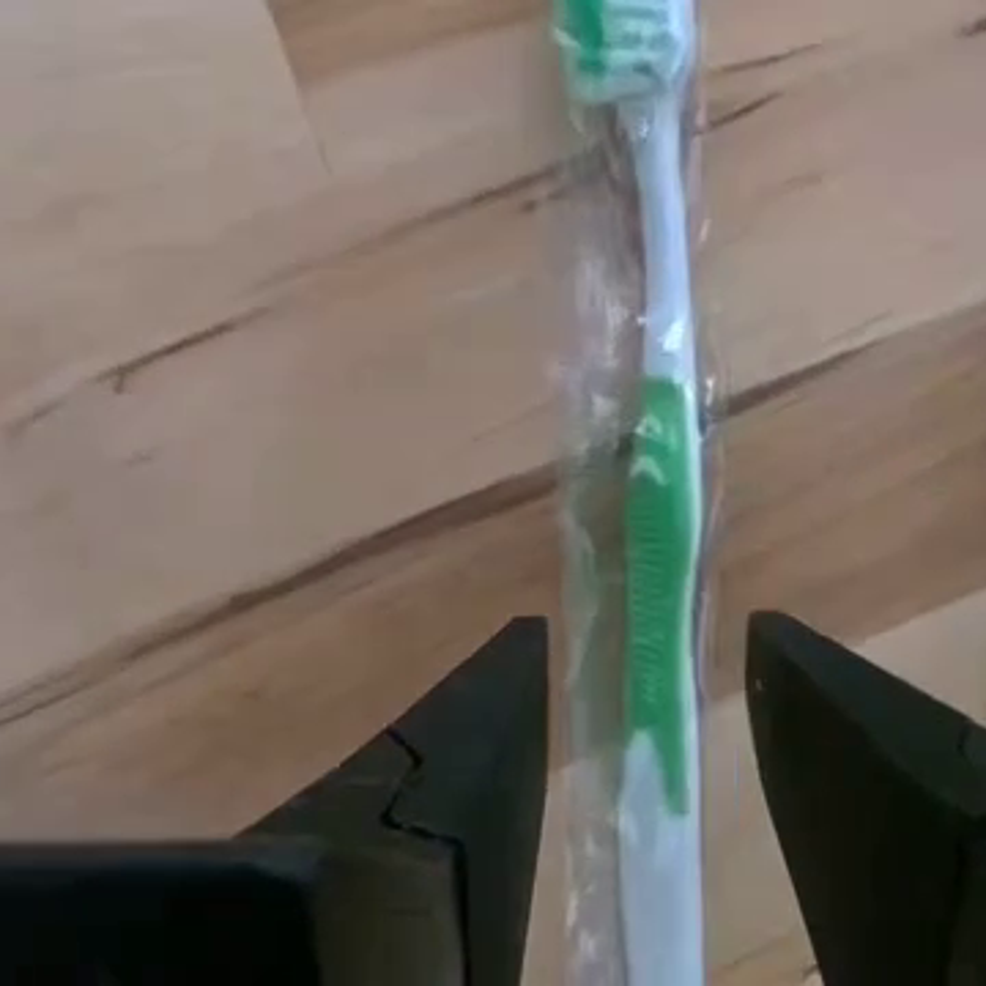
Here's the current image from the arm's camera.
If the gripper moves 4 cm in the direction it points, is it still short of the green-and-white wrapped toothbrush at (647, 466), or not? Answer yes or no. No
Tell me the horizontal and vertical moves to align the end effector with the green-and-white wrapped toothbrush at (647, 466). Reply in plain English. That's 0.1 cm to the left and 1.7 cm up.
